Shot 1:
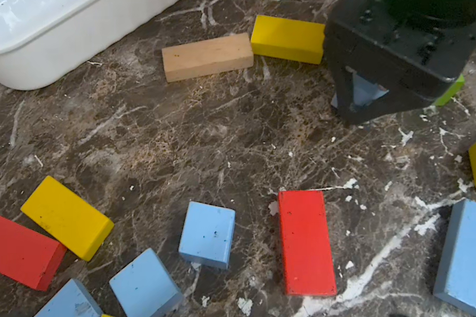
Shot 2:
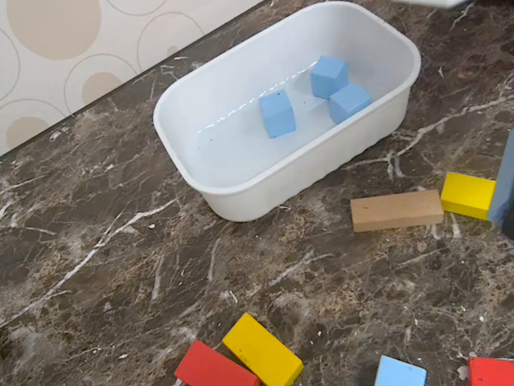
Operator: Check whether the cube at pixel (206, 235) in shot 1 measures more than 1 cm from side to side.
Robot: yes
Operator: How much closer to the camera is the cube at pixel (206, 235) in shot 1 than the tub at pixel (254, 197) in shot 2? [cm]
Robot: 16.1 cm
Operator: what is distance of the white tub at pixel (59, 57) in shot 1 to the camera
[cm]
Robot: about 28.6 cm
